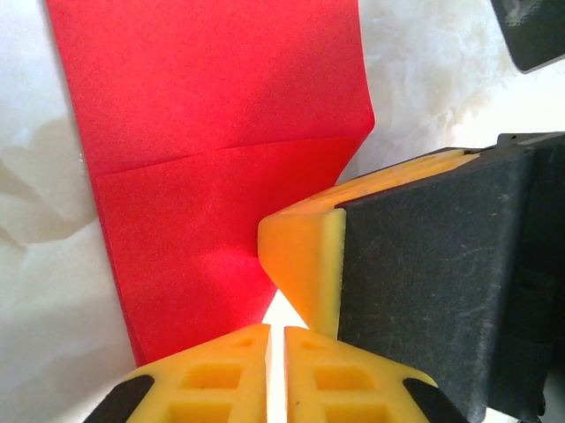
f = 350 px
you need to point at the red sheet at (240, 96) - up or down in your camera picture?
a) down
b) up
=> b) up
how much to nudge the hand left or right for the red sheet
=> left 11 mm
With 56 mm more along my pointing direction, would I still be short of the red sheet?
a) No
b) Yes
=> a) No
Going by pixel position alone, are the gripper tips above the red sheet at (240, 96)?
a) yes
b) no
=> b) no
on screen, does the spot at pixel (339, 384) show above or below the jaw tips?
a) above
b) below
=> b) below
